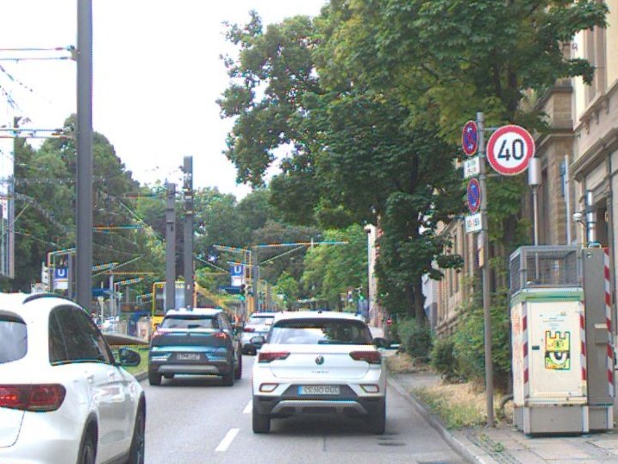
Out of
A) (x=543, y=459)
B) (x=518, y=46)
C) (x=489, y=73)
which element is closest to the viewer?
(x=543, y=459)

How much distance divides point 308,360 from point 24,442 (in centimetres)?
928

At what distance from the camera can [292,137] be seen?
3841cm

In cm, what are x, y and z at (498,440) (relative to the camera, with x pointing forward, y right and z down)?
(1601, 220, 230)

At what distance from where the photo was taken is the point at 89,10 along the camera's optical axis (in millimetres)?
29386

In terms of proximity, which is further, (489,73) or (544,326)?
(489,73)

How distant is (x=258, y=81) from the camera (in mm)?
39336

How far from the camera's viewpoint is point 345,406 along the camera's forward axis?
17216 millimetres

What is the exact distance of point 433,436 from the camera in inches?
732

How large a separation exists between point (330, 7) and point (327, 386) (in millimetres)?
9894

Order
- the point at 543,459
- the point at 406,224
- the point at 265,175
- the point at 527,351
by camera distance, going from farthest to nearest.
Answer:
the point at 265,175 > the point at 406,224 > the point at 527,351 > the point at 543,459

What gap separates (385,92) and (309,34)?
866 inches

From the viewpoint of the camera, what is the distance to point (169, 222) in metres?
55.7

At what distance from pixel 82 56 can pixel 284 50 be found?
968cm

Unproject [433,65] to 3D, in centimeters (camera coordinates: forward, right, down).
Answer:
(1957, 175, -223)

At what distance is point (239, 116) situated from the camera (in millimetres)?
39638

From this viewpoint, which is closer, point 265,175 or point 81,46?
point 81,46

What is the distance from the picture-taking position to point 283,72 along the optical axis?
3936 cm

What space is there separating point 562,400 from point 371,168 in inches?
751

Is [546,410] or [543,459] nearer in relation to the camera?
[543,459]

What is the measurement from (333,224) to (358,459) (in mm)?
29063

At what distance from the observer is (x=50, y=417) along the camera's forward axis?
27.7 feet

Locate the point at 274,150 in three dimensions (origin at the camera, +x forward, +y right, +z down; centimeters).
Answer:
(3858, -95, -213)
